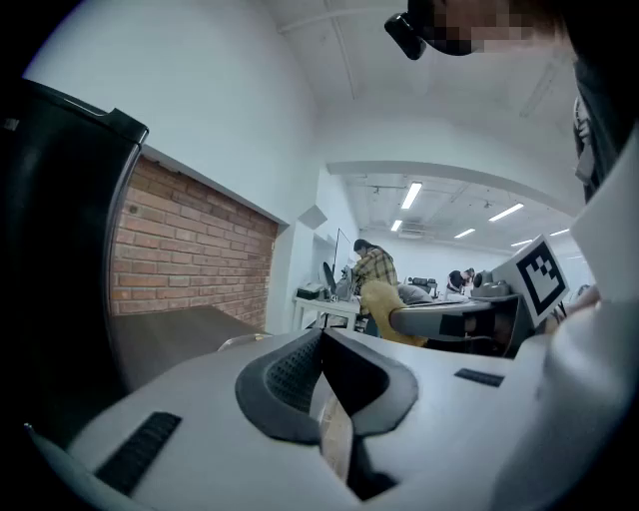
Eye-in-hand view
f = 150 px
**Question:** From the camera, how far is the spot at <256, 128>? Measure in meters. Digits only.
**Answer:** 0.757

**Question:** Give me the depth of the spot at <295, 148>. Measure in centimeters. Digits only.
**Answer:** 121.6

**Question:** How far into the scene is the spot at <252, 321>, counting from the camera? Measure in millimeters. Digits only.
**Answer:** 1136

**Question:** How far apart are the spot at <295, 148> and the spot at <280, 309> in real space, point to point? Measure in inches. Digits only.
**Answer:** 58.7

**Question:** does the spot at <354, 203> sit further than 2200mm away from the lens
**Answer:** Yes.

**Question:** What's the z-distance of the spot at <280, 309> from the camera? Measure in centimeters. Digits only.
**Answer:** 127.1

